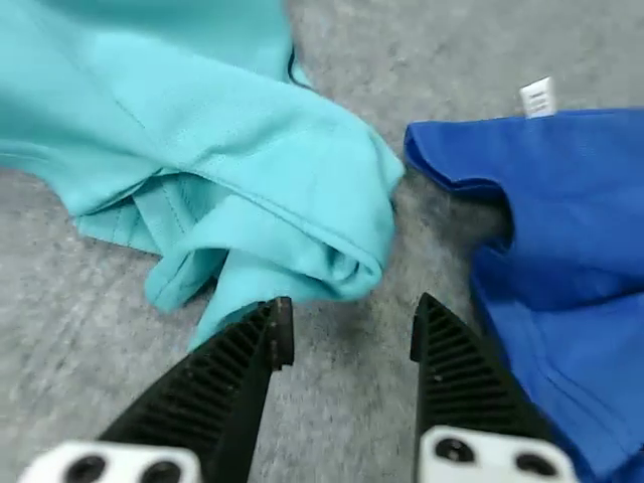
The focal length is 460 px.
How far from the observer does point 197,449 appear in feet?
0.261

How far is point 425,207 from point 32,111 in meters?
0.176

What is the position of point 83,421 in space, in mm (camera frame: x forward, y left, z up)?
(182, 90, -73)

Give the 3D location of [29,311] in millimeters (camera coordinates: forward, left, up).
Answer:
(188, 115, -31)

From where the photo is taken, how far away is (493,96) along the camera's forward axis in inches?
9.06

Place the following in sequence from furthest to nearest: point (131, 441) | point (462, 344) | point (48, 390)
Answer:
point (48, 390), point (462, 344), point (131, 441)

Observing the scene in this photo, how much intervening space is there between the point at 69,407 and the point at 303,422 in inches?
3.75

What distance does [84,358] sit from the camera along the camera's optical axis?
0.614 ft

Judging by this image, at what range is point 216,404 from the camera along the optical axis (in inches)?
3.58

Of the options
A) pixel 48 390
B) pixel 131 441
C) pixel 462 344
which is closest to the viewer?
pixel 131 441

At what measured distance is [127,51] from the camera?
20.0cm

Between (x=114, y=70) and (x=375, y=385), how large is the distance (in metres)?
0.179

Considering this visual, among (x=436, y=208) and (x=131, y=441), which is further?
(x=436, y=208)

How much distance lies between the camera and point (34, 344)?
0.186 m

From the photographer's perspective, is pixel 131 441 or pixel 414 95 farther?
pixel 414 95

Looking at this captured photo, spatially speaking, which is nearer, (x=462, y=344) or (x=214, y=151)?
(x=462, y=344)

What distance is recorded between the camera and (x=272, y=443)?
0.198 meters

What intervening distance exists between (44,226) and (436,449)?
18.4 centimetres

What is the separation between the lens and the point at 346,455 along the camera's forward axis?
0.201 meters

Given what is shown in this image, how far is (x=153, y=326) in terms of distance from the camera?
0.195m

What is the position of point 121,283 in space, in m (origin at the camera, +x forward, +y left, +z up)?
(0.196, 0.081, -0.020)

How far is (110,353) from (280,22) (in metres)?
0.166
